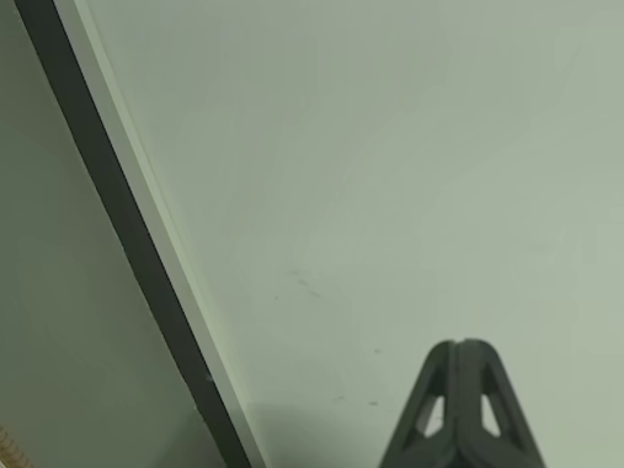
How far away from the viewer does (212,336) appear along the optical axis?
0.81 meters

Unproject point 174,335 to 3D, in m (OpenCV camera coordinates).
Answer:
(-0.173, 0.133, 0.818)

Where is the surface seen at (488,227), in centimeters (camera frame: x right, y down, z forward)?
(19.6, -1.0, 65.9)

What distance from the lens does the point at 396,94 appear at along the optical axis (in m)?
0.63

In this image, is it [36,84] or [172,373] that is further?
[172,373]

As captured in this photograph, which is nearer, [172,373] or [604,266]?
[604,266]

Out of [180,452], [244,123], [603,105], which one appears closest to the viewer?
[603,105]

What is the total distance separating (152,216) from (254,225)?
119mm

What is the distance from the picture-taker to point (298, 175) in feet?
2.27

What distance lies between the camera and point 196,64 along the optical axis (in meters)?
0.68

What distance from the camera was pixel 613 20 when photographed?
55.2cm

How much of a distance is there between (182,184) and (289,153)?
131 millimetres

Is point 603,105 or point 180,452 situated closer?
point 603,105

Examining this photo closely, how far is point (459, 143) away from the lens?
0.63 metres

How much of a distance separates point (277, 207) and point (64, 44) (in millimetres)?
258

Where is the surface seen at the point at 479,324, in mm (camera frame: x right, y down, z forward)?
(202, 107, 703)

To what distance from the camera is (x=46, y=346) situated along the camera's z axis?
0.69m

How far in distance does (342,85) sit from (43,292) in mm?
381

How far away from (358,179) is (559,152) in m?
0.22

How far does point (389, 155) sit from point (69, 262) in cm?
37.7

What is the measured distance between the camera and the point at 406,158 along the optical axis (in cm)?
65.4

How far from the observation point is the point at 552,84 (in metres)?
0.59

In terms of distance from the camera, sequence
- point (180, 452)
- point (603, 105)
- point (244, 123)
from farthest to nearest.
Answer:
point (180, 452) > point (244, 123) > point (603, 105)
